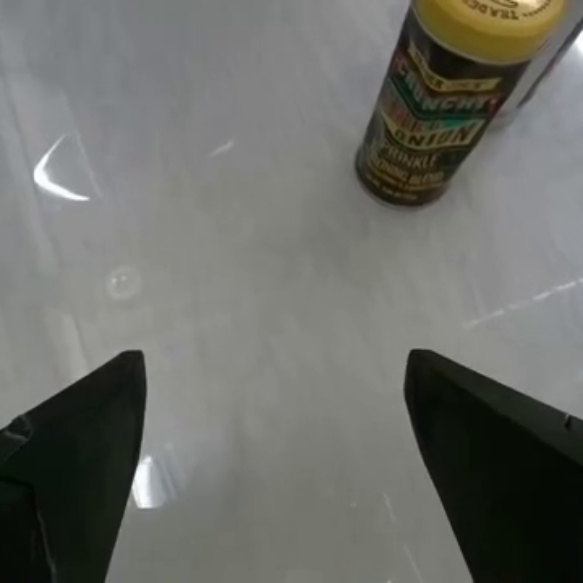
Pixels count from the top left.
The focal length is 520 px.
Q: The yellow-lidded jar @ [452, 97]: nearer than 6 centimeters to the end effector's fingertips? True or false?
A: false
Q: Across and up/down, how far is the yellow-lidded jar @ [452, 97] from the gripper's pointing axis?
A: 6.8 centimeters right, 5.5 centimeters up
